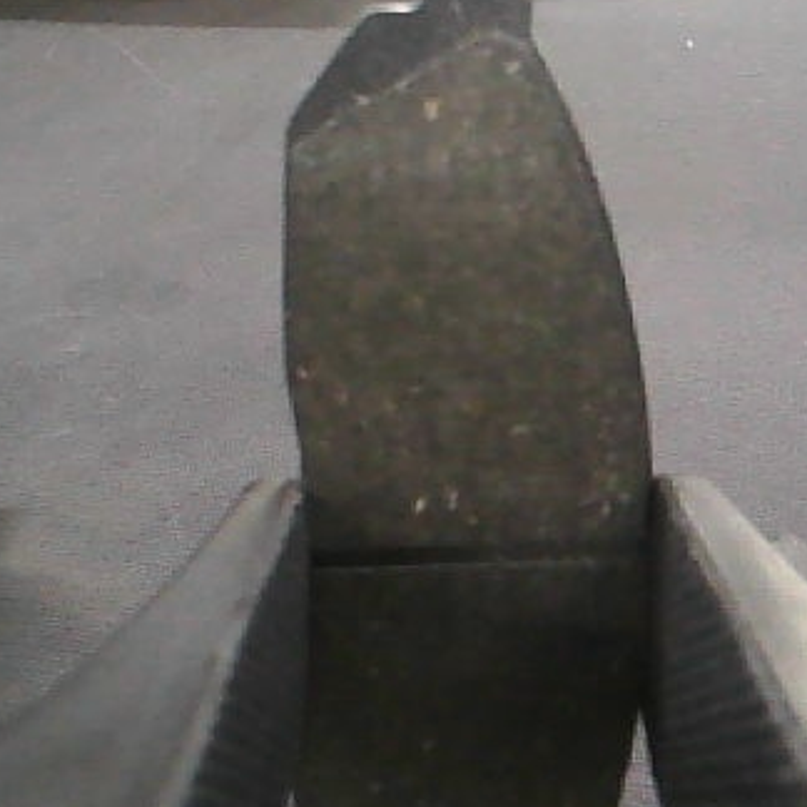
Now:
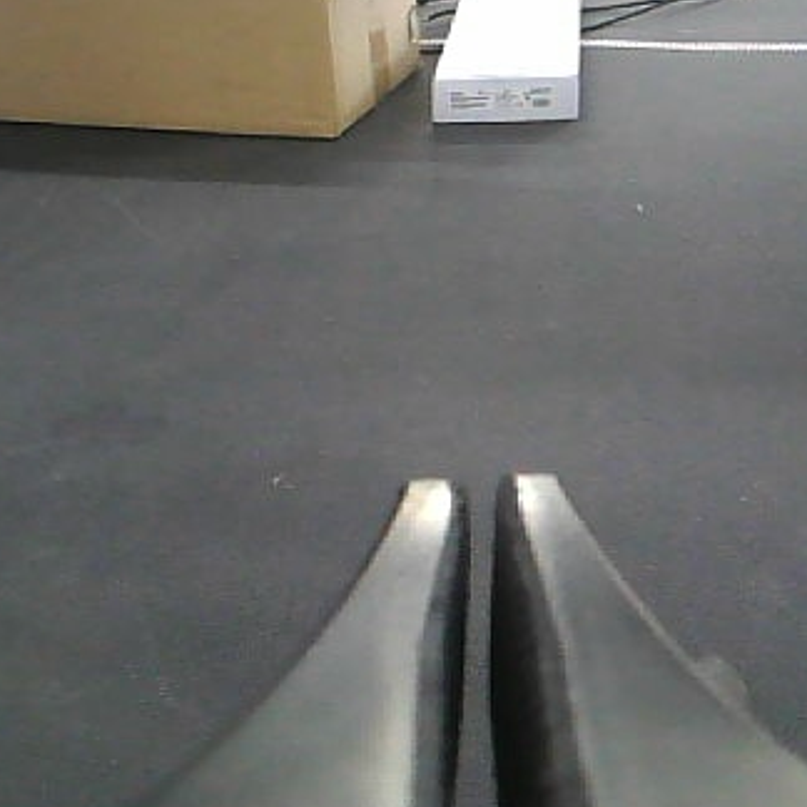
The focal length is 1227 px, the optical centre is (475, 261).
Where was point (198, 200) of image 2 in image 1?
[213, 47]
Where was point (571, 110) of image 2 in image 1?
out of view
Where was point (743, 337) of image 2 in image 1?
out of view
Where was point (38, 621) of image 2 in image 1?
[58, 505]
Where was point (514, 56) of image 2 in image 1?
out of view
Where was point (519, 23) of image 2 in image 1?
out of view
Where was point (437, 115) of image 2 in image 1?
out of view
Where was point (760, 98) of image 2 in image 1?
out of view
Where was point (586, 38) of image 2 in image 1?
out of view
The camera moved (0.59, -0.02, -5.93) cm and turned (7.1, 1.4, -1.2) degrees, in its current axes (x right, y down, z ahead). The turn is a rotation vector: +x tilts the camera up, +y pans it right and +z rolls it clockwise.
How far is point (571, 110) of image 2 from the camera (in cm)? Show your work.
Same point in image 1: out of view, so can't triangulate
Estimated depth ≈ 116.3 cm
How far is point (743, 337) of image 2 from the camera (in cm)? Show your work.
Same point in image 1: out of view, so can't triangulate
Estimated depth ≈ 76.4 cm
